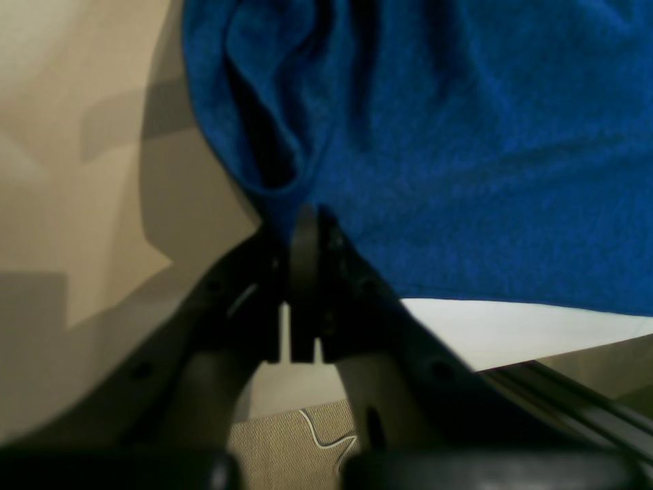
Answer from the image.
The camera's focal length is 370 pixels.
Input: What's the depth to pixel (x=84, y=357)? A rough figure will do. Write numbers in words.
Output: One hundred seventeen millimetres.
Input: Quick one: depth of pixel (x=57, y=152)? A rough figure will do. Write numbers in words.
Output: One hundred seven millimetres.
Input: please estimate depth for pixel (x=88, y=353)
A rough figure will do. Write numbers in words.
Output: One hundred seventeen millimetres.
Input: What depth would a depth sensor at the camera report for pixel (x=3, y=88)? A rough figure will do. Write numbers in words.
Output: One hundred millimetres.
